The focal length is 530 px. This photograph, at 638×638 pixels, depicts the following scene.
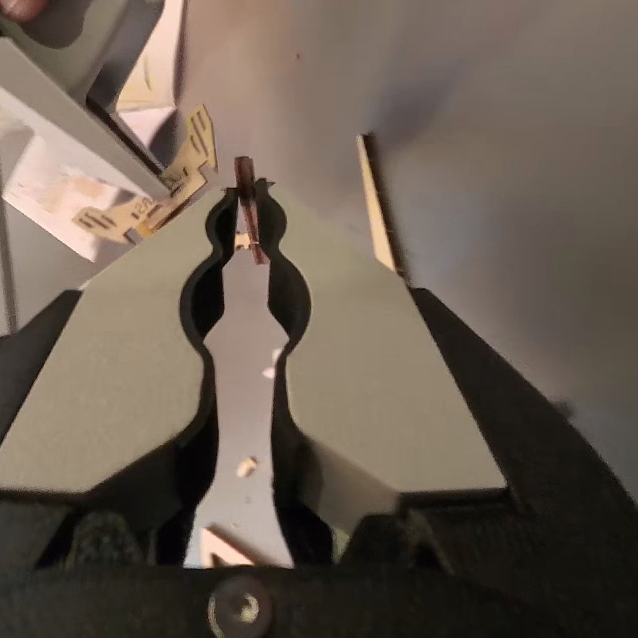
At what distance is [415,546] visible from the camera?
0.215ft

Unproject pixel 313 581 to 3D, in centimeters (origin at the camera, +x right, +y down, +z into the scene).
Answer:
(-0.1, 2.5, 5.6)

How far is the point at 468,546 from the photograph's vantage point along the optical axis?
0.065m

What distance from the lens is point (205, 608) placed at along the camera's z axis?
0.174 feet

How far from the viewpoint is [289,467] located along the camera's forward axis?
7.6 cm

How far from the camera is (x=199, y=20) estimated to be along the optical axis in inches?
8.70

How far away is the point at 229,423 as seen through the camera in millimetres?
243

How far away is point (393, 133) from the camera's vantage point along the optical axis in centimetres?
15.8

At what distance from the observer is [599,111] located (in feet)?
0.396

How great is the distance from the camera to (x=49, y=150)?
326mm
